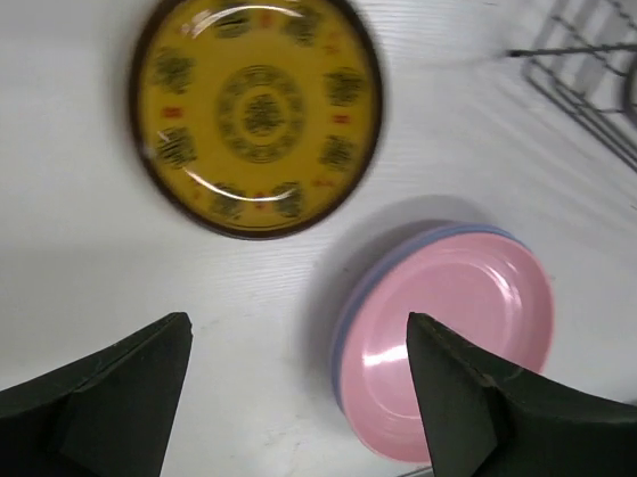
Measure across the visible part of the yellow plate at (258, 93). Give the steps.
Physical span ≈ 14.7 cm
Edges: (130, 116), (381, 116)
Span in pixels = 381 - 130 = 251 px
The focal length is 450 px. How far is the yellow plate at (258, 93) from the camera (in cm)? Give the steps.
Distance from the camera = focal length × physical span / span in pixels = 450 × 14.7 / 251 = 26.4 cm
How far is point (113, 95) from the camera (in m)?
0.232
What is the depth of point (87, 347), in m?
0.280
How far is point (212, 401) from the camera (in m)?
0.331
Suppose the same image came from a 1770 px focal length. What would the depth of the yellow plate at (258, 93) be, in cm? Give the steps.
Distance from the camera = focal length × physical span / span in pixels = 1770 × 14.7 / 251 = 103.7 cm
